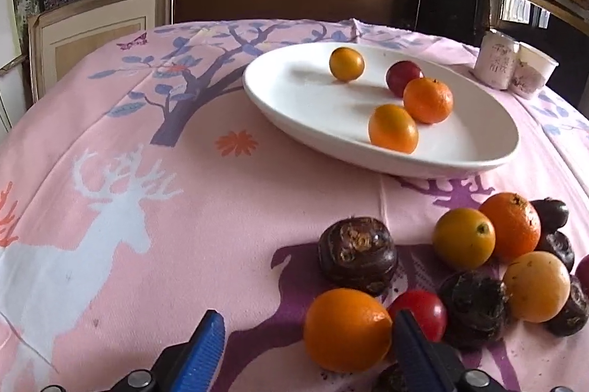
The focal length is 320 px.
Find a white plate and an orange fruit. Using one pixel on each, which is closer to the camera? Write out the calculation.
White plate: pixel (289, 82), depth ≈ 29.3 cm
Orange fruit: pixel (347, 329), depth ≈ 11.7 cm
Compare the depths: 11.7 < 29.3
Answer: orange fruit
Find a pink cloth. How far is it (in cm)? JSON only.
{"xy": [208, 209], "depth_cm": 18.9}
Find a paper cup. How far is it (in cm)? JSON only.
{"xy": [533, 70], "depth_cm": 35.8}
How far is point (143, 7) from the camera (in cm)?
78.7
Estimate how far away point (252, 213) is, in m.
0.189
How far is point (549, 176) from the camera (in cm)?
25.9
